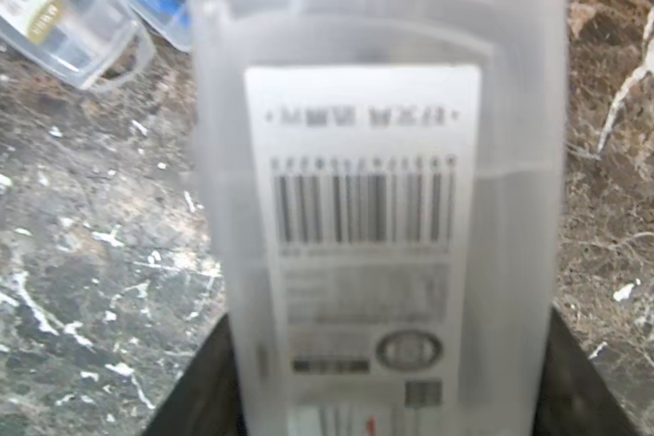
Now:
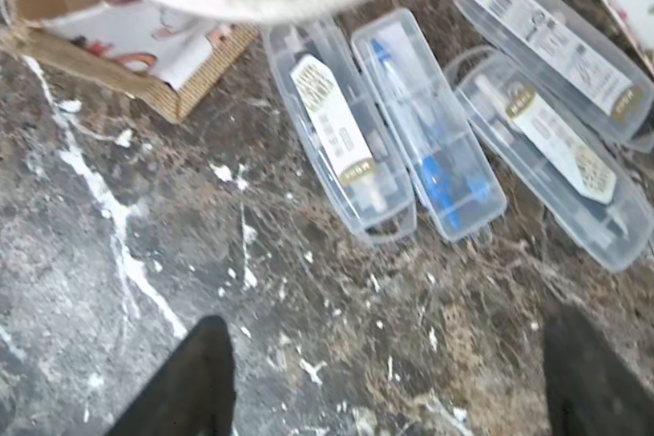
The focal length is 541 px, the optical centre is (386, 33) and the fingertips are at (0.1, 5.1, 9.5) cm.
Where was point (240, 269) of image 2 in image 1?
out of view
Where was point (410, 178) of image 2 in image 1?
out of view
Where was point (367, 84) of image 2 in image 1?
out of view
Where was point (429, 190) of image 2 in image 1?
[147, 3]
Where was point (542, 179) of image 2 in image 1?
out of view
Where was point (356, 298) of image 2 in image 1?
[126, 151]
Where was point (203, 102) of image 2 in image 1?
out of view
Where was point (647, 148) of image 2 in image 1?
out of view
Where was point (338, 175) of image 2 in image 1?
[27, 34]
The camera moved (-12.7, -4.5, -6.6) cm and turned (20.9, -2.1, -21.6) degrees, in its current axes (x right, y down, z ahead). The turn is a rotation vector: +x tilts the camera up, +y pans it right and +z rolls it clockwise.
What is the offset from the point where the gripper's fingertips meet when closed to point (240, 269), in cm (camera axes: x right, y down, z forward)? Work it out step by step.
Same point in image 1: out of view, so can't triangulate
Depth by eye: about 30.5 cm
Right of the camera: about -8.3 cm
Down from the camera: about 12.4 cm
Offset = (right, down, depth) - fingertips = (-8.3, 12.4, 30.5) - (0.1, 5.1, 9.5) = (-8.4, 7.3, 21.0) cm
Between the fingers? no
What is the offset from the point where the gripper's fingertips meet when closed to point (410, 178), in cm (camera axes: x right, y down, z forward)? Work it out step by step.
Same point in image 1: out of view, so can't triangulate
Depth by eye: about 30.9 cm
Right of the camera: about 1.4 cm
Down from the camera: about 7.7 cm
Offset = (right, down, depth) - fingertips = (1.4, 7.7, 30.9) - (0.1, 5.1, 9.5) = (1.3, 2.6, 21.4) cm
Between the fingers? no
